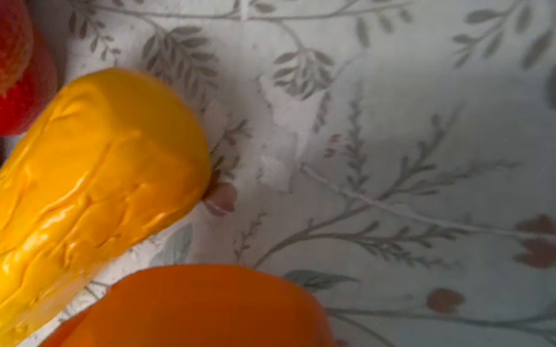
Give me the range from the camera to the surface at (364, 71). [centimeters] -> 12.0 centimeters.
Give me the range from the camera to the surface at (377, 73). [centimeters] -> 11.9 centimeters.
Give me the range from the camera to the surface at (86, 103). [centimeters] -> 9.4 centimeters.
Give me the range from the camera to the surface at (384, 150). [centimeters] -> 12.0 centimeters.
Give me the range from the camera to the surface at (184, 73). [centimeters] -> 13.0 centimeters.
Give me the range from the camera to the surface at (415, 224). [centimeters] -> 12.0 centimeters.
